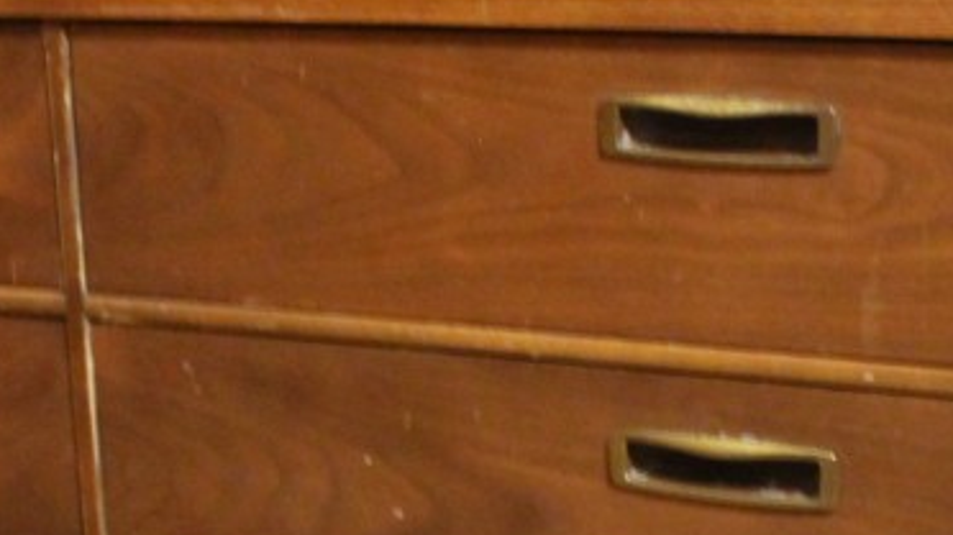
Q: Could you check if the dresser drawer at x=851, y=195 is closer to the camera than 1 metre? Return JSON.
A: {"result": false}
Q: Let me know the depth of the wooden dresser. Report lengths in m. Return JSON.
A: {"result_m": 1.89}
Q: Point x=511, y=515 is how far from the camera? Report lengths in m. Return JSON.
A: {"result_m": 1.90}
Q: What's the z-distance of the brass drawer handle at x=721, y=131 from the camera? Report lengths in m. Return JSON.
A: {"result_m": 1.80}
